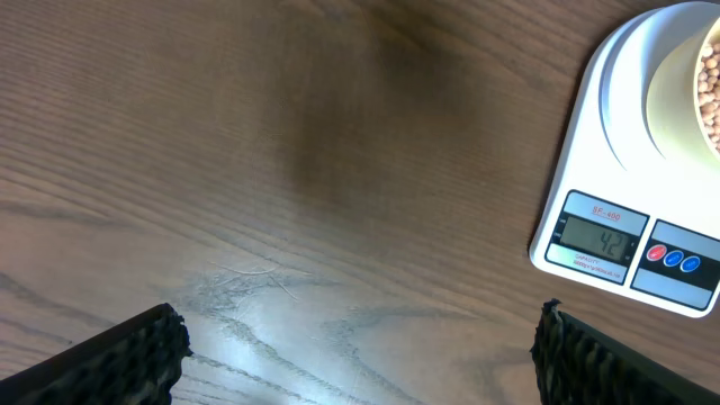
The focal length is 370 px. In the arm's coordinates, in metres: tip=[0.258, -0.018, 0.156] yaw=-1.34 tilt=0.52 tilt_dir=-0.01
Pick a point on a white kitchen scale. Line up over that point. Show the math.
White kitchen scale: pixel (628, 234)
Where the gripper would land: (330, 260)
Error right in the image ≈ 0.216 m
Error up in the image ≈ 0.020 m
Image right, in the arm's axes = (cos(yaw), sin(yaw)) = (cos(-1.34), sin(-1.34)) = (0.229, -0.973)
Image up, in the arm's axes = (-sin(yaw), cos(yaw)) = (0.973, 0.229)
Move = error right · image right + error up · image up = 0.216 · (0.229, -0.973) + 0.020 · (0.973, 0.229) = (0.069, -0.206) m
Goal = tip + move = (0.258, -0.018) + (0.069, -0.206) = (0.327, -0.224) m
Distance to move = √(0.069² + (-0.206)²) = 0.217 m
Lined up before moving (within 0.02 m)? 0.217 ≥ 0.02, so no
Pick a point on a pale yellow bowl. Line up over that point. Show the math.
Pale yellow bowl: pixel (686, 146)
Where the gripper would land: (330, 260)
Error right in the image ≈ 0.221 m
Error up in the image ≈ 0.076 m
Image right, in the arm's axes = (cos(yaw), sin(yaw)) = (cos(-1.34), sin(-1.34)) = (0.229, -0.973)
Image up, in the arm's axes = (-sin(yaw), cos(yaw)) = (0.973, 0.229)
Move = error right · image right + error up · image up = 0.221 · (0.229, -0.973) + 0.076 · (0.973, 0.229) = (0.125, -0.198) m
Goal = tip + move = (0.258, -0.018) + (0.125, -0.198) = (0.383, -0.216) m
Distance to move = √(0.125² + (-0.198)²) = 0.234 m
Lined up before moving (within 0.02 m)? 0.234 ≥ 0.02, so no
